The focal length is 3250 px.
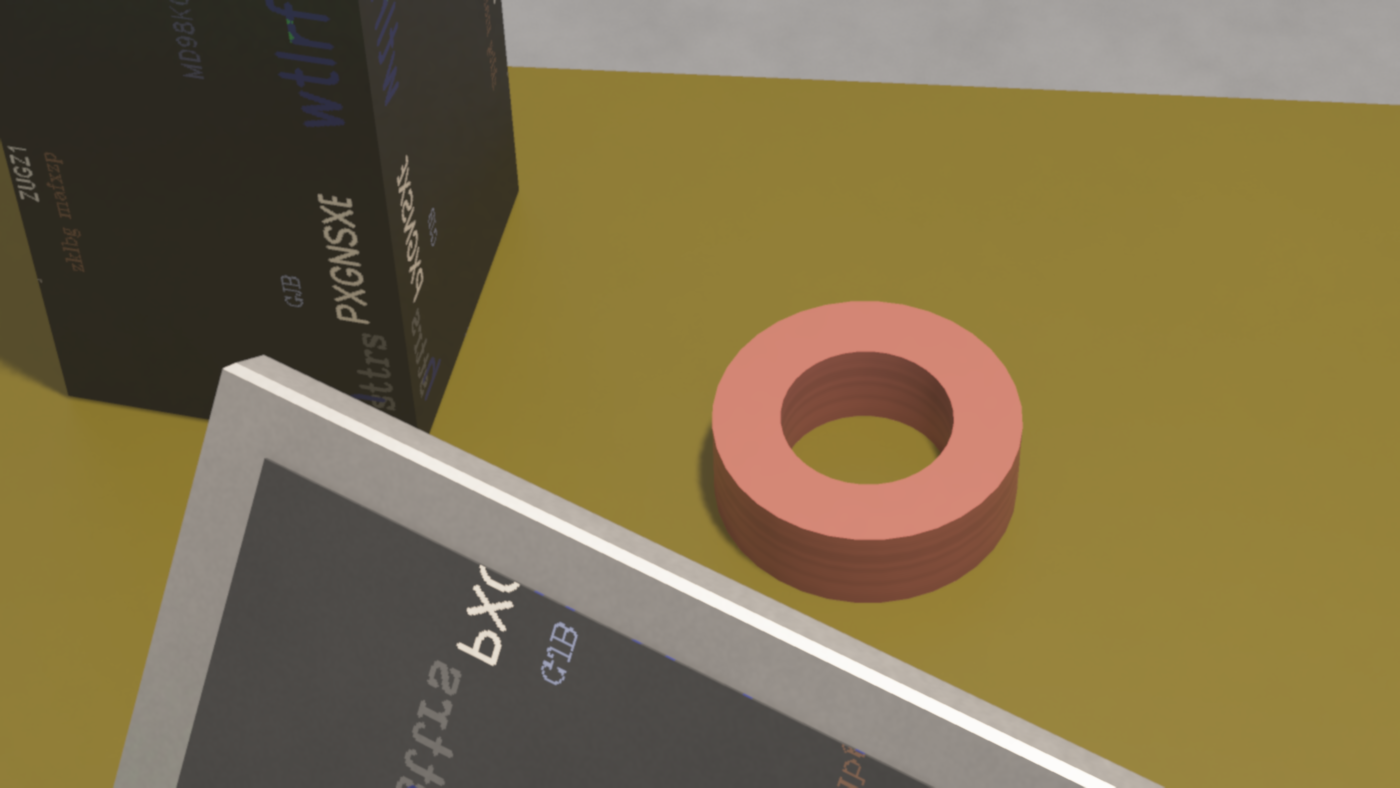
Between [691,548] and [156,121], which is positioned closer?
[156,121]

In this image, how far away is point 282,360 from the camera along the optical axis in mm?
607

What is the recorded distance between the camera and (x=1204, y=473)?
613 mm

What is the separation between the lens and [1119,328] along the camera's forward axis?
63.7cm

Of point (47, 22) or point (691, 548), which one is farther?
point (691, 548)

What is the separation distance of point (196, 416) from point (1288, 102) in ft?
0.768

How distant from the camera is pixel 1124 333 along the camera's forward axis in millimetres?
636

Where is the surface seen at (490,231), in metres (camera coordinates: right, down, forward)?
(-0.042, -0.032, 0.645)

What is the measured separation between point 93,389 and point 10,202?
59mm

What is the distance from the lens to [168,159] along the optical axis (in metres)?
0.570

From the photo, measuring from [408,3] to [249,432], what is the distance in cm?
18.0

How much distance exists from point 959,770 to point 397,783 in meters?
0.073

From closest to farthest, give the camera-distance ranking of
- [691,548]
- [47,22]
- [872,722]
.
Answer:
[872,722], [47,22], [691,548]

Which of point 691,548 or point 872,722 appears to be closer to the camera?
point 872,722

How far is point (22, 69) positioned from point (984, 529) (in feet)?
0.623

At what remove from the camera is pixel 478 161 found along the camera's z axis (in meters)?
0.626

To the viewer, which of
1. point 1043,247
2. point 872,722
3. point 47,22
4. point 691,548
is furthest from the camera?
point 1043,247

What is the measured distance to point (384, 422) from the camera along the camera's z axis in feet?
1.279

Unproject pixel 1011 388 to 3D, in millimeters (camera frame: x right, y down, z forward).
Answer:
(58, -1, 603)

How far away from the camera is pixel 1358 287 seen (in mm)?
643

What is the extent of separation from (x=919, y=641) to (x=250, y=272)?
5.45 inches

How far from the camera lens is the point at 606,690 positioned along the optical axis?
0.377 m

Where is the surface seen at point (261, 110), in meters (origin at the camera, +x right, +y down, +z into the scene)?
(-0.075, -0.048, 0.555)
